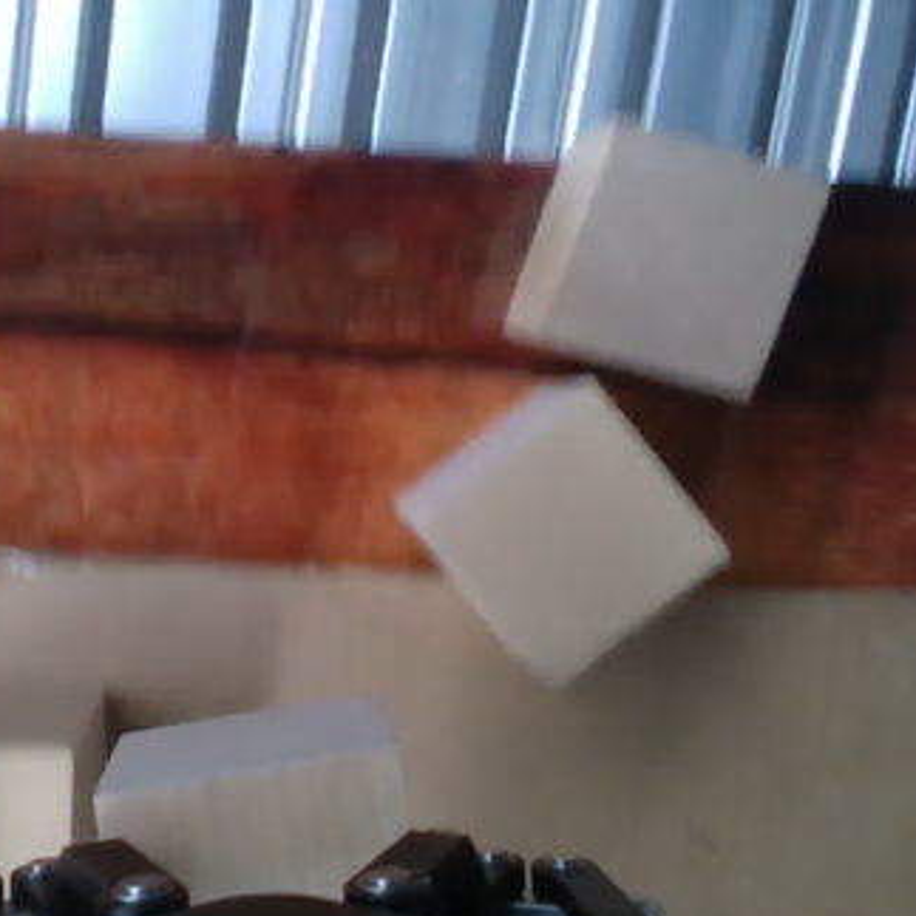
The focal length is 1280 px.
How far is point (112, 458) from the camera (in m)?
0.396
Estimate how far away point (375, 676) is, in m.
0.403
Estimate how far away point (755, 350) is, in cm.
33.2
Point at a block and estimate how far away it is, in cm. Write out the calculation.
Location: (673, 236)
Opposite edges: (630, 370), (702, 143)
Span in the image = √((702 − 630)² + (370 − 143)²) = 238 px
Physical span ≈ 5.9 cm
Depth = focal length × physical span / span in the image = 1280 × 5.9 / 238 = 31.7 cm
